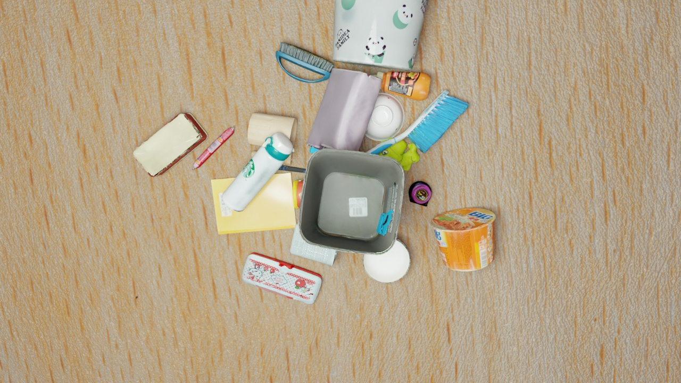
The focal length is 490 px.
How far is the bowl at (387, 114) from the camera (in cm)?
117.6
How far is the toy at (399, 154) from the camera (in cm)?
120.3
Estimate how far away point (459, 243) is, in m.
1.115
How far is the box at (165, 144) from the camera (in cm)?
120.1
